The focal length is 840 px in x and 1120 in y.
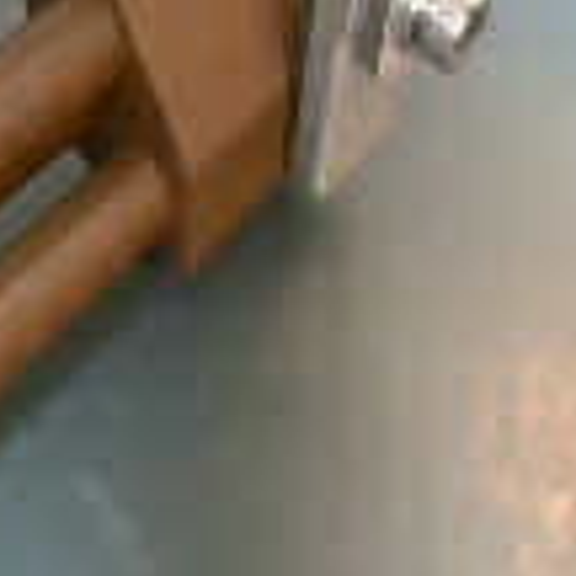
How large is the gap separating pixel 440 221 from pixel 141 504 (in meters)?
0.07

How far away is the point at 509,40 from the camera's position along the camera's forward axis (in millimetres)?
181

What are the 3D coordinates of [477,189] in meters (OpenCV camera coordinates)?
(0.035, -0.014, 0.160)

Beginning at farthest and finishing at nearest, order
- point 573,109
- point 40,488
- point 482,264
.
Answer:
1. point 573,109
2. point 482,264
3. point 40,488

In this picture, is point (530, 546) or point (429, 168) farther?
point (429, 168)

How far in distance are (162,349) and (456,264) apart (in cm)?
5.3

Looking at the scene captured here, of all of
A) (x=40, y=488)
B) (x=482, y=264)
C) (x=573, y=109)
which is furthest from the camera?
(x=573, y=109)

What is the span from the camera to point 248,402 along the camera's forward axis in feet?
0.44

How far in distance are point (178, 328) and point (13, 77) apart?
0.04m

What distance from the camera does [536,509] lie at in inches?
5.16

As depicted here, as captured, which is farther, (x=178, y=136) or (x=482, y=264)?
(x=482, y=264)

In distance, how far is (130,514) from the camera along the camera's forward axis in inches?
4.85

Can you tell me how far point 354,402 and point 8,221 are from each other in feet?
0.21

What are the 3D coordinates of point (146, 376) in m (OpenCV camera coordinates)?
(-0.023, 0.011, 0.134)

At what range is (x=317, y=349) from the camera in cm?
14.0

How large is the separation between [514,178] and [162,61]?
7.3 cm

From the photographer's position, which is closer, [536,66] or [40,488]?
[40,488]

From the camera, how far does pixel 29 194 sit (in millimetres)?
148

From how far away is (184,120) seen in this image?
0.412ft

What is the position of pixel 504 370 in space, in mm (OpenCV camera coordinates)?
(35, 10, 142)

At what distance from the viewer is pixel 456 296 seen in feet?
0.49

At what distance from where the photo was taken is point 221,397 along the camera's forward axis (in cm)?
13.4

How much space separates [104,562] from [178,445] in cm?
1.8
